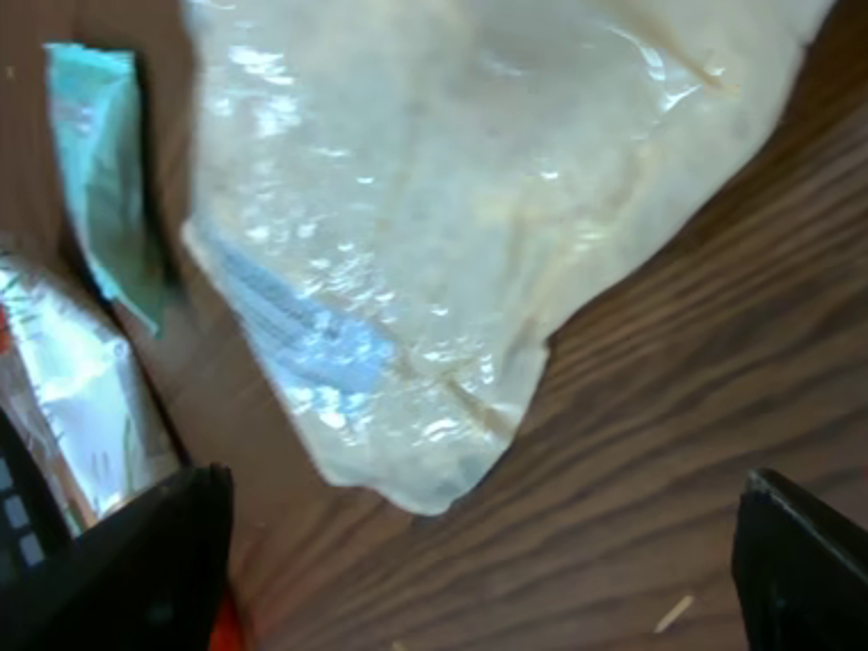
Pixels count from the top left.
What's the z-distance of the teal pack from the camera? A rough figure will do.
Approx. 30 cm.
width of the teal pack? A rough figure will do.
Approx. 4 cm.
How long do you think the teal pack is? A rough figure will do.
Approx. 11 cm.
